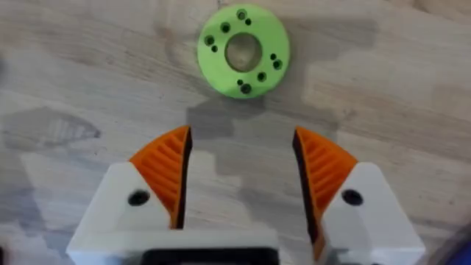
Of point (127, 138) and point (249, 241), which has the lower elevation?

point (127, 138)

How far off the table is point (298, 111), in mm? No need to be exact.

0 mm

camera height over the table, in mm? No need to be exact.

283 mm

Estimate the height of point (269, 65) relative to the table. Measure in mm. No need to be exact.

19 mm

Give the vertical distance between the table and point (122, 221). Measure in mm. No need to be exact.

194 mm

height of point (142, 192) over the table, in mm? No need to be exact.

178 mm

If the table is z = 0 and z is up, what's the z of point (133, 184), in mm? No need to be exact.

175 mm

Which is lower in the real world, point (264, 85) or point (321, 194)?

point (264, 85)

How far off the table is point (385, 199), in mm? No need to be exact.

213 mm

